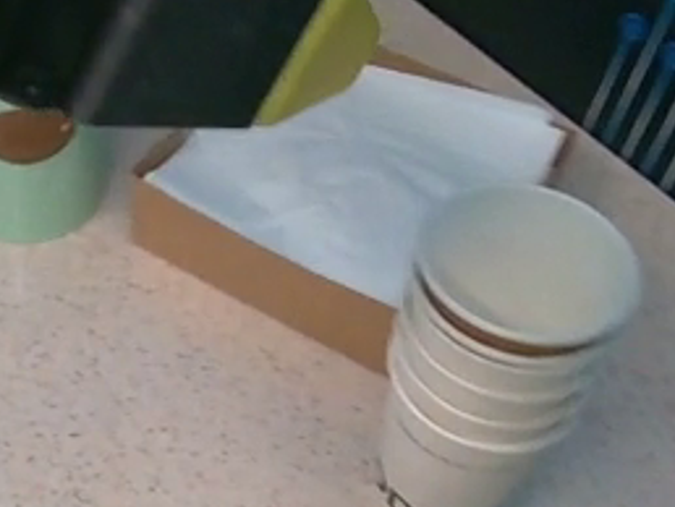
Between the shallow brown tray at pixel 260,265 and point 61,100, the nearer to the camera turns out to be point 61,100.
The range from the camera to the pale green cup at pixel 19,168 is 58.9cm.
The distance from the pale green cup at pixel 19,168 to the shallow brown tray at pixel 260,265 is 15.2cm.
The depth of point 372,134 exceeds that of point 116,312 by 9.1cm.
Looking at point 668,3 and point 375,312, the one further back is point 668,3.
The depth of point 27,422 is 53.9cm.
